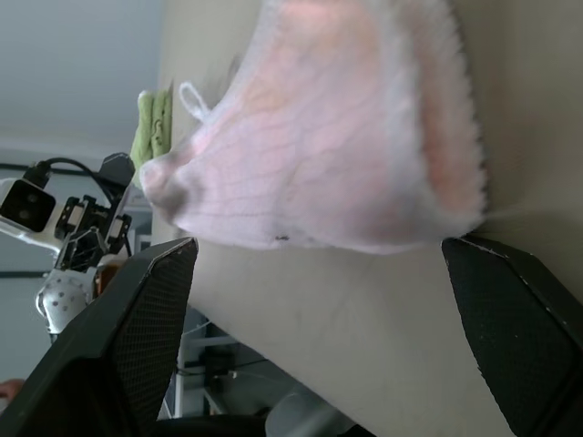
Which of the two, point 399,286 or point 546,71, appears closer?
point 546,71

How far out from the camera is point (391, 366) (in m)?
0.11

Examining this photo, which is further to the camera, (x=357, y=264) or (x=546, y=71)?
(x=357, y=264)

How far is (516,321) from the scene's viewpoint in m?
0.07

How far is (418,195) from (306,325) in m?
0.09

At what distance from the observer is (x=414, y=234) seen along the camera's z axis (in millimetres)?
90

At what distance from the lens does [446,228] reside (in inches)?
3.31

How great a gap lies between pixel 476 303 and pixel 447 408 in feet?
0.10

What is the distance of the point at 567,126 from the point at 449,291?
0.04m

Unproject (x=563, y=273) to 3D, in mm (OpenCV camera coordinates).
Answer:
(60, 12, 77)

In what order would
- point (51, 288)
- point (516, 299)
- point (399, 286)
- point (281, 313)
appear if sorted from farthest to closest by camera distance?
point (51, 288)
point (281, 313)
point (399, 286)
point (516, 299)

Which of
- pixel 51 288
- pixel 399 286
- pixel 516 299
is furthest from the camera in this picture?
pixel 51 288

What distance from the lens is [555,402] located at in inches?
2.40

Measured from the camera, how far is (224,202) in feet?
0.63

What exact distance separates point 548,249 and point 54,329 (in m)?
0.45

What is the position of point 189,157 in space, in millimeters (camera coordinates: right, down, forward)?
(-54, -34, 201)

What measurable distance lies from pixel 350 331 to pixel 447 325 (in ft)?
0.15

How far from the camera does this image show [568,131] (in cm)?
7.2

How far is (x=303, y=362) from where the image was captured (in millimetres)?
161

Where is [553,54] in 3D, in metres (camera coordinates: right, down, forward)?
(0.055, -0.034, 0.073)

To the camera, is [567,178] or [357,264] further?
[357,264]

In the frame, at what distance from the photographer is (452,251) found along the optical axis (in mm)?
83

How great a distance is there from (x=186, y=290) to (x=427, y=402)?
0.07 m
